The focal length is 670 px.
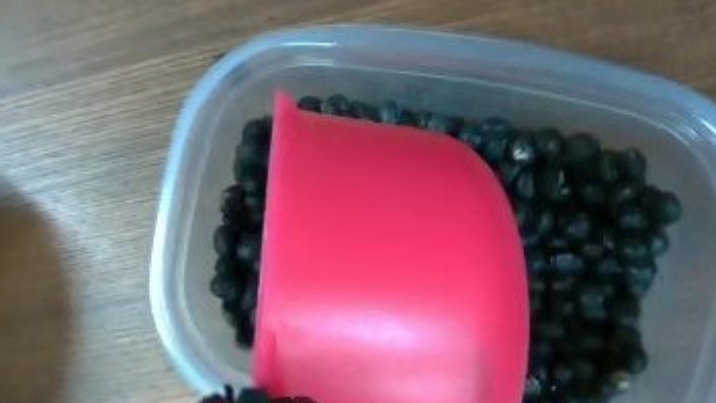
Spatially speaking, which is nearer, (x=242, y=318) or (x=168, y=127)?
(x=242, y=318)

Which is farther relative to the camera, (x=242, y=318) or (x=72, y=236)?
(x=72, y=236)

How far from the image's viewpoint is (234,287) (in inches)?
8.34

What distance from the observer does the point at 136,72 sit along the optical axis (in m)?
0.271

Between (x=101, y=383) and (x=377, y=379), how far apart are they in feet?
0.641

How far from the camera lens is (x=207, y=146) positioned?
20.3 centimetres

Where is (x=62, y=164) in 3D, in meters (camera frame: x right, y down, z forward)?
(-0.129, -0.016, 0.274)

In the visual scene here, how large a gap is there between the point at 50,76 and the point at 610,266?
0.232 metres

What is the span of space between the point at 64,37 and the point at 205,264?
138 millimetres

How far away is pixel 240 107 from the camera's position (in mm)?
205

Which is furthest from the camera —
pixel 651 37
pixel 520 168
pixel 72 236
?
pixel 72 236

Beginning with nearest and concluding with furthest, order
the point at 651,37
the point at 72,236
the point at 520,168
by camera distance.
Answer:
the point at 520,168 → the point at 651,37 → the point at 72,236

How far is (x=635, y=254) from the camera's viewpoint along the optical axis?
0.212 m

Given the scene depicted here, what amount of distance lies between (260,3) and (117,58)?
0.066m

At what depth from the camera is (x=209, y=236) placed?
0.213m

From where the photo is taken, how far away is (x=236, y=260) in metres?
0.214

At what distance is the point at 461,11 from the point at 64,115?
17.1 centimetres

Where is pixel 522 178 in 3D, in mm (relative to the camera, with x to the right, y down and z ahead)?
(49, -7, 211)

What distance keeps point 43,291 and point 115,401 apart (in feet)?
0.187

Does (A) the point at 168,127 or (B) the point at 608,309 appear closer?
(B) the point at 608,309

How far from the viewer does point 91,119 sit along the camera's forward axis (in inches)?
10.75

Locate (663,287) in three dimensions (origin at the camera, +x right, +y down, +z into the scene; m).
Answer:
(0.104, 0.029, 0.247)

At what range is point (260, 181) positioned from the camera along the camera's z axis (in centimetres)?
21.2
